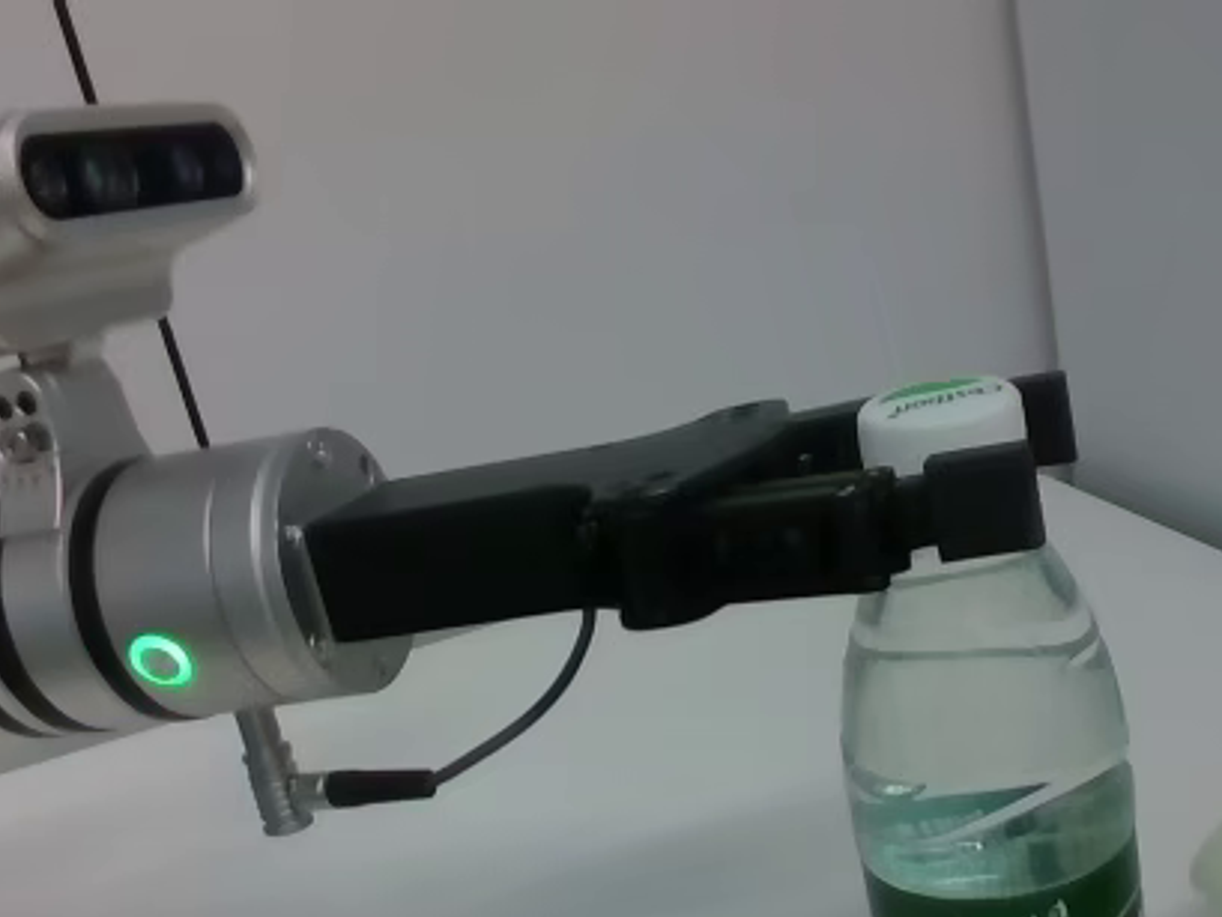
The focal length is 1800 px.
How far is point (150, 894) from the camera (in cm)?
61.1
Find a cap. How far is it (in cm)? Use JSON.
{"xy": [951, 419], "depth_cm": 34.2}
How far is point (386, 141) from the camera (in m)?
0.72
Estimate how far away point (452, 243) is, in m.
0.75
